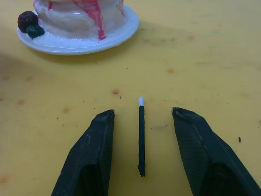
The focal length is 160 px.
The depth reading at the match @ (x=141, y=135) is 3.7 inches.
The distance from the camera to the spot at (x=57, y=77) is 5.0 inches.
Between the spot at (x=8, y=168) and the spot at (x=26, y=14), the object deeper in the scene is the spot at (x=26, y=14).
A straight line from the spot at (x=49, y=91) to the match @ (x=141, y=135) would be 3.0 inches long.
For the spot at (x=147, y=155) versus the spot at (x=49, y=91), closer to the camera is the spot at (x=147, y=155).
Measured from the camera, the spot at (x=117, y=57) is 5.8 inches away.
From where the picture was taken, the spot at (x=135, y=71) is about 5.2 inches away.
